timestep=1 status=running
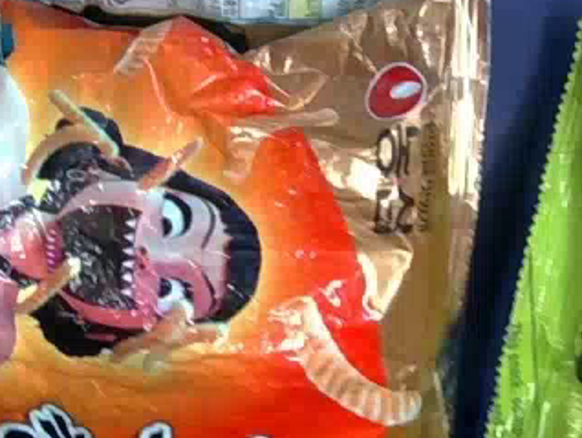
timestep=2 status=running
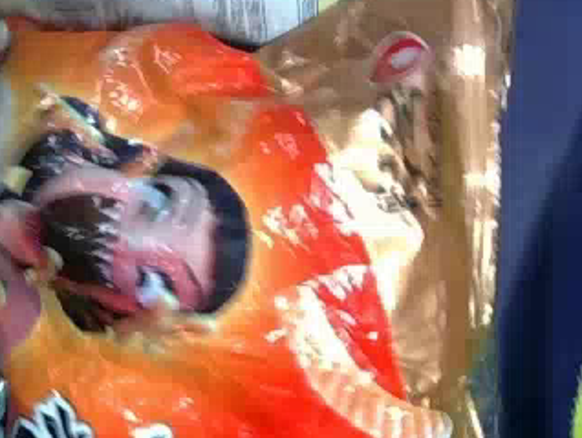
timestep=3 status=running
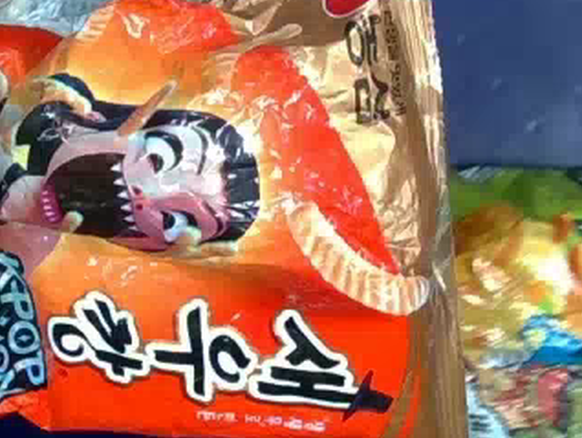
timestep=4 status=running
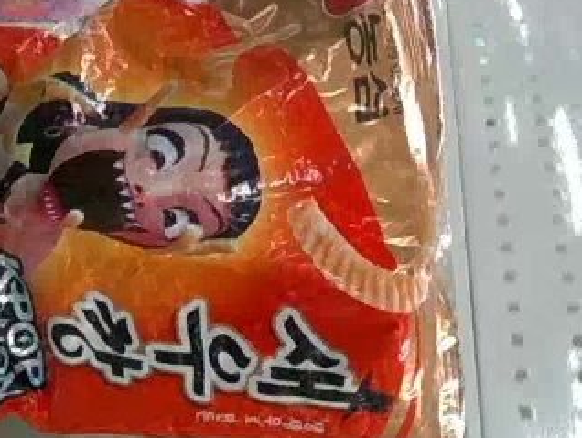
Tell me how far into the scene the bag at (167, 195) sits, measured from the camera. 6.5 inches
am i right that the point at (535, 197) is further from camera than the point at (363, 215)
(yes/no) Yes
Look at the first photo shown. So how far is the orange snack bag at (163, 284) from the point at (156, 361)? 0.8 inches
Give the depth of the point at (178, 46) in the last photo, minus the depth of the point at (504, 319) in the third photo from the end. -1.6 inches
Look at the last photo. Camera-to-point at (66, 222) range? 6.6 inches
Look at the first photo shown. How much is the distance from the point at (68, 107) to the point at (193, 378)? 2.9 inches
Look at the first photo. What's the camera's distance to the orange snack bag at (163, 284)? 6.8 inches
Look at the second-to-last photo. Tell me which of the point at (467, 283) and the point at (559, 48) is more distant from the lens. The point at (559, 48)
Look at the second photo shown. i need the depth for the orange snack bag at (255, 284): 6.3 inches
